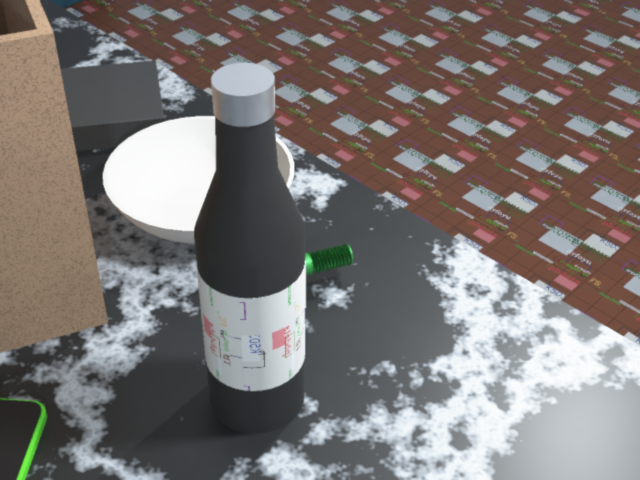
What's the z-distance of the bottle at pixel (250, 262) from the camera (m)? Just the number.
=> 0.488
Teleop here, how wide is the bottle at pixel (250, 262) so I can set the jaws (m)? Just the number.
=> 0.058
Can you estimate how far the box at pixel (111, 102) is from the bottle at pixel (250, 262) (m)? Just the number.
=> 0.373
